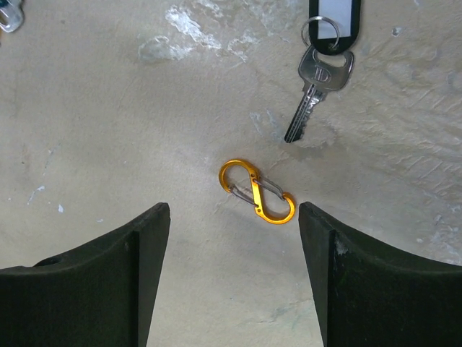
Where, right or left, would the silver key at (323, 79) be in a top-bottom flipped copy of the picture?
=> right
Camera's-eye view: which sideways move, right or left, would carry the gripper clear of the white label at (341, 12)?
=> left
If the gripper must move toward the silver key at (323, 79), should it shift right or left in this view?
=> right
